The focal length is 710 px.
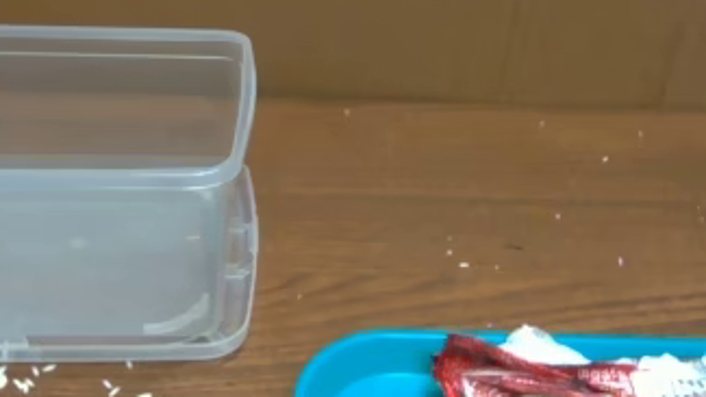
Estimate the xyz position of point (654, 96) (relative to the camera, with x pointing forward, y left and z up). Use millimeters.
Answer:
(638, -261, 89)

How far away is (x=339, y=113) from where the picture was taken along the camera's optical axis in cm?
58.6

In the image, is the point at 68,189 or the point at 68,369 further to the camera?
the point at 68,369

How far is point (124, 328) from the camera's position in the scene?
1.067 ft

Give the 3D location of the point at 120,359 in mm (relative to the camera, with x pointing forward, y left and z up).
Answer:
(327, 111, -76)

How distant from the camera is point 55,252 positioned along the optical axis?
0.958 feet

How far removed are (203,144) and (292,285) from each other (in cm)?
11.8

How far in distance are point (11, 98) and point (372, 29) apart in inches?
11.25

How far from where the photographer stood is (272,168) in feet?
1.647

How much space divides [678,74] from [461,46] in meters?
0.193

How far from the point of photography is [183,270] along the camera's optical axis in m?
0.306

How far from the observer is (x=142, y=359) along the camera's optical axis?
328 mm

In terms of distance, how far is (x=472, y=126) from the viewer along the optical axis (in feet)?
1.919

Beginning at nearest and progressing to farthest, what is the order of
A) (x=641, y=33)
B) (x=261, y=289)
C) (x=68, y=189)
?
(x=68, y=189), (x=261, y=289), (x=641, y=33)

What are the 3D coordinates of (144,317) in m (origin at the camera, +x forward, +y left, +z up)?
(0.323, 0.098, -0.056)

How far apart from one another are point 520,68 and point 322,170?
0.213 metres

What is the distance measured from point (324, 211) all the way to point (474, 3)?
0.233 meters

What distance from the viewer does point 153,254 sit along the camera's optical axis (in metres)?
0.298

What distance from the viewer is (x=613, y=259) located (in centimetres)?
44.0

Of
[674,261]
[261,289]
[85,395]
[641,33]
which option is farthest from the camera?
[641,33]

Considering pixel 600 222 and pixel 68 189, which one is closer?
pixel 68 189

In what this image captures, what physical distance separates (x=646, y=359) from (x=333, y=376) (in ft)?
0.467
